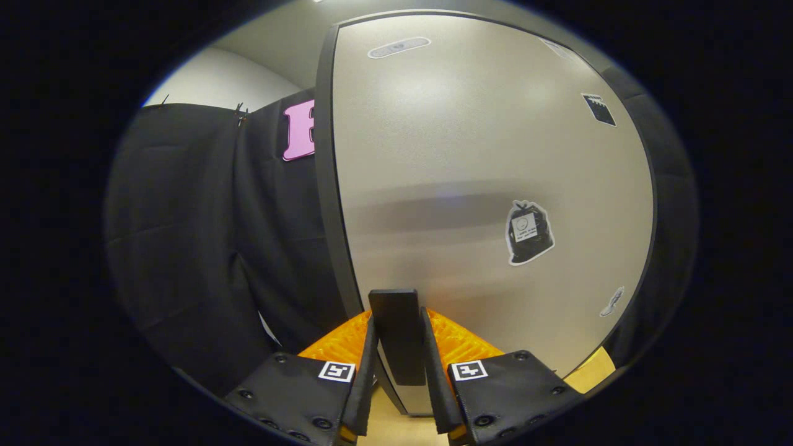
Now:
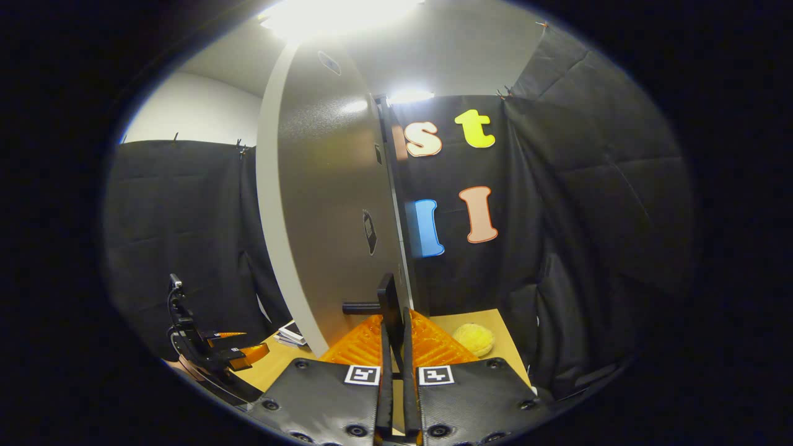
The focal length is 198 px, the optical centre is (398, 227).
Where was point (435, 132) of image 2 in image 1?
hidden
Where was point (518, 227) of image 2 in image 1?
hidden
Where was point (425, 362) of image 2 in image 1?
on the gripper
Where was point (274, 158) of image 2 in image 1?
moved
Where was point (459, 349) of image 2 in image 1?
on the gripper
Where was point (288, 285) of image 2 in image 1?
moved
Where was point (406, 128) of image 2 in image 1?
hidden
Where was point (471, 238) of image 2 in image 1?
hidden
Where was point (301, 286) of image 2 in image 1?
moved
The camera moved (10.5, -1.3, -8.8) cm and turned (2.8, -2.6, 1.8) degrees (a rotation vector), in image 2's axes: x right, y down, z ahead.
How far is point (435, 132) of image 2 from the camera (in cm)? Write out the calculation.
Match in image 1: hidden, so can't triangulate
Depth ~ 88.7 cm
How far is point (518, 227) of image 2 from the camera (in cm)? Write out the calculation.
Match in image 1: hidden, so can't triangulate
Depth ~ 84.2 cm
